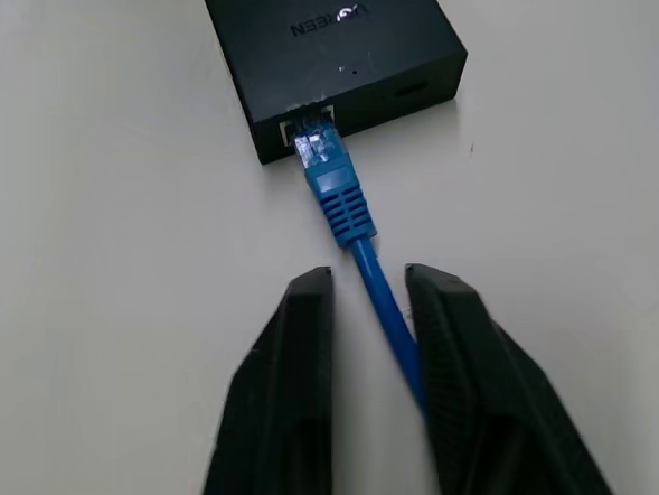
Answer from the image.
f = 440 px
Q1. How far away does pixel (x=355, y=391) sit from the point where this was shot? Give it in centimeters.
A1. 9.5cm.

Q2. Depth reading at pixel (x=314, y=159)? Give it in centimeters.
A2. 10.6cm.

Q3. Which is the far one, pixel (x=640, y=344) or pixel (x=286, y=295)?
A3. Pixel (x=640, y=344).

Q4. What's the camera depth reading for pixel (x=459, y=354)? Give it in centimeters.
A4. 6.7cm.

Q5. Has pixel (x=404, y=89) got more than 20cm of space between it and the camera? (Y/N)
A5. N.

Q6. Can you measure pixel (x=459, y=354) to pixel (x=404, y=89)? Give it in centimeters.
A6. 7.0cm.

